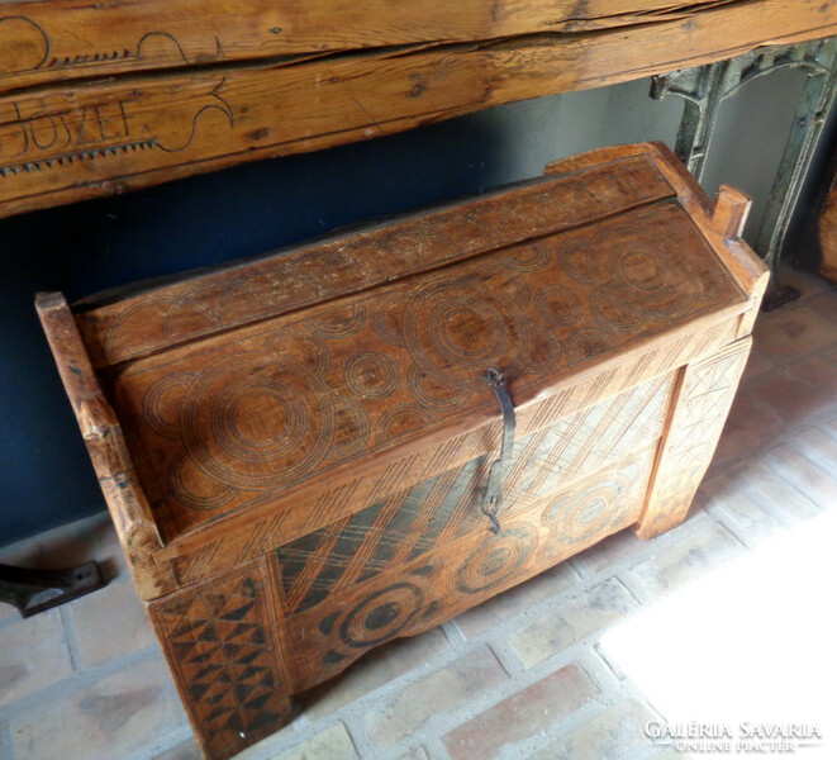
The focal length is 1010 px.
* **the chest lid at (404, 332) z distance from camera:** 1.51 m
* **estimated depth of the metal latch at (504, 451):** 1.52 m
